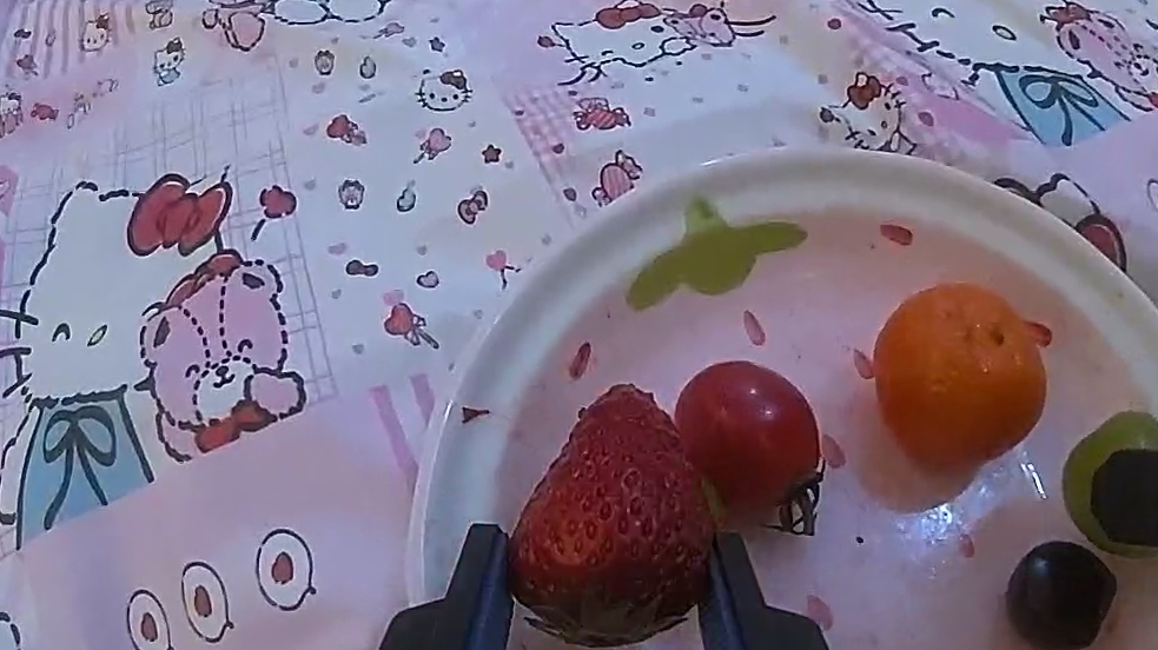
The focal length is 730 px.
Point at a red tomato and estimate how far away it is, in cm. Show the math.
Pixel: (747, 433)
Edges: (707, 367), (791, 494)
Span in pixels = √((791 − 707)² + (494 − 367)²) = 152 px
True span ≈ 3.3 cm
Depth = focal length × true span / span in pixels = 730 × 3.3 / 152 = 15.8 cm
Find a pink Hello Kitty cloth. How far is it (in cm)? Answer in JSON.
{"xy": [185, 271], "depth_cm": 18.3}
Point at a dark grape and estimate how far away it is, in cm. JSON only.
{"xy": [1059, 592], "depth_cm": 13.1}
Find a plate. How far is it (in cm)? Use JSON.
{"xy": [833, 191], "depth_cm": 18.3}
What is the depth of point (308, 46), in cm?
23.7
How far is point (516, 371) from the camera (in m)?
0.161
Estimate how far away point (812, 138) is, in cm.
19.3
